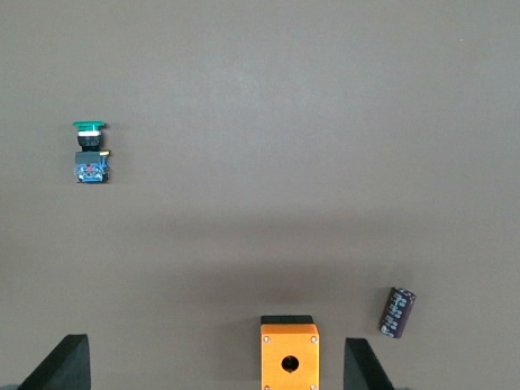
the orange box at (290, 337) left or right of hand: Right.
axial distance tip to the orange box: 35.8 centimetres.
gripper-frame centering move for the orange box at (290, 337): 6.4 centimetres right, 16.5 centimetres down.
